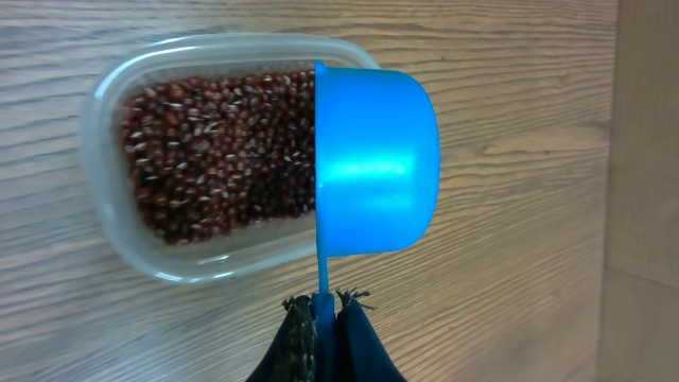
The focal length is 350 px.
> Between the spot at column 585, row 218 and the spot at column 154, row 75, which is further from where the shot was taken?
I'd go with the spot at column 585, row 218.
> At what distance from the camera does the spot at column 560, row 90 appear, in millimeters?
Approximately 407 mm.
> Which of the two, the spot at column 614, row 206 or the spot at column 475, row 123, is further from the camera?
The farther one is the spot at column 614, row 206.
